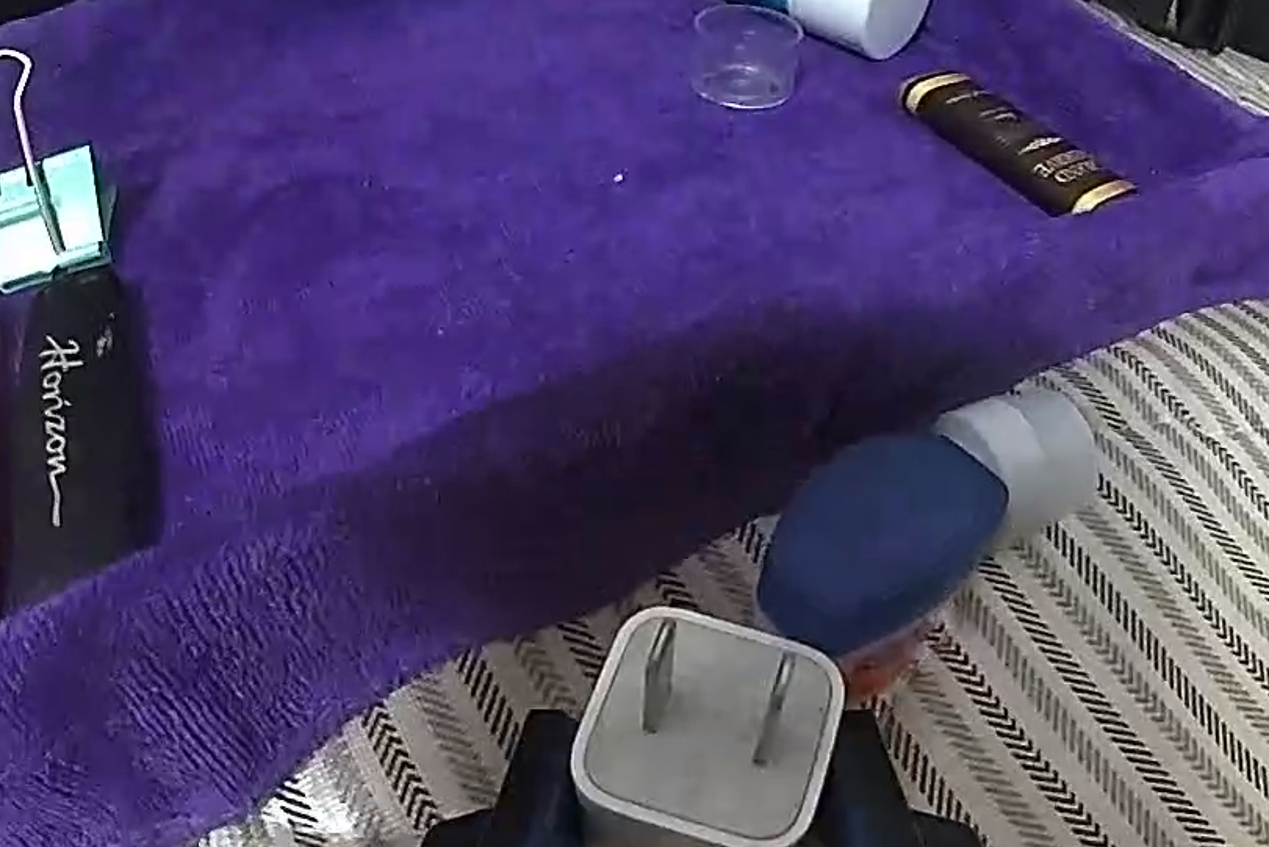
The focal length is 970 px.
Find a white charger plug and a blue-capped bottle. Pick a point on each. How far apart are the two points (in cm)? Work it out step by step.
White charger plug: pixel (708, 763), depth ≈ 10.2 cm
Blue-capped bottle: pixel (911, 528), depth ≈ 11.6 cm
Offset in the image plane ≈ 3.5 cm
Depth offset = 11.6 − 10.2 = 1.4 cm
Total distance = √(offset in the image plane² + depth offset²) = √(3.5² + 1.4²) = 3.8 cm
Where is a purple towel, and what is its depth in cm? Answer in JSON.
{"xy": [434, 285], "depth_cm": 17.8}
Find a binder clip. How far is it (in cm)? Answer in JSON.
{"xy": [22, 207], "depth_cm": 16.7}
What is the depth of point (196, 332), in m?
0.166
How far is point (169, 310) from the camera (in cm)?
16.9
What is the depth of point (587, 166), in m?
0.206
